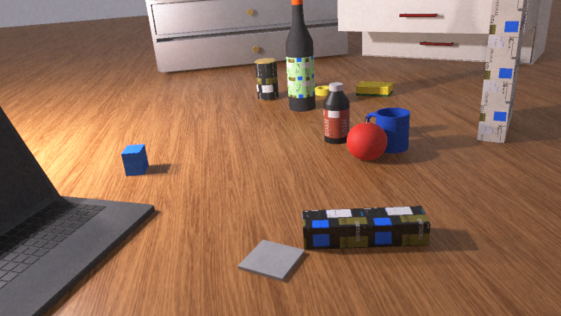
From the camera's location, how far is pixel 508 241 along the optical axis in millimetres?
622

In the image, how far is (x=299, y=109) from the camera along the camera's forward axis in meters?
1.246

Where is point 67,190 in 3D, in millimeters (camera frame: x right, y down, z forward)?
(-419, 65, 873)

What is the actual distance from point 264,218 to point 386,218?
0.659 feet

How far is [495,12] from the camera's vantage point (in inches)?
33.84

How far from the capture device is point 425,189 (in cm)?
77.7

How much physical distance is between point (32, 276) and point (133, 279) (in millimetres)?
138

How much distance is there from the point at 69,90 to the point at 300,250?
1.416m

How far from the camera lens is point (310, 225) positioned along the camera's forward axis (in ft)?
2.056

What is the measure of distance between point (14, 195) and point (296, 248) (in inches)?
19.46

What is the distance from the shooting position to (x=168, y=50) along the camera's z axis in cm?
179.4

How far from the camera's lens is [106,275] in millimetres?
611

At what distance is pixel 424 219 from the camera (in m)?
0.621

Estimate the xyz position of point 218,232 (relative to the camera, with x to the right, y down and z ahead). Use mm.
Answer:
(-96, 117, 693)

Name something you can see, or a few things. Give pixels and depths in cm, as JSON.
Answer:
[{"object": "sponge", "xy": [374, 89], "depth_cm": 133.0}, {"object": "tile", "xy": [271, 260], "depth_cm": 60.9}, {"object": "box", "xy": [366, 227], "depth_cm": 61.7}]
